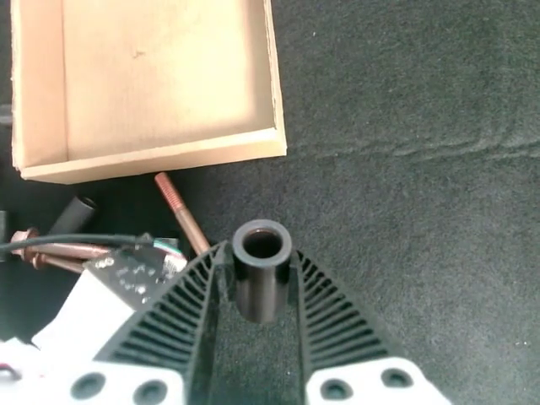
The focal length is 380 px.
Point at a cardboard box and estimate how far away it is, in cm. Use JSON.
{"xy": [136, 86], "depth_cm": 25.9}
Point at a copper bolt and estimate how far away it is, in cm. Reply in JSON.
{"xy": [173, 198], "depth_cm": 24.2}
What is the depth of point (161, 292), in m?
0.10
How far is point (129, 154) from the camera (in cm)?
21.2
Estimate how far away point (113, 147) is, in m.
0.26
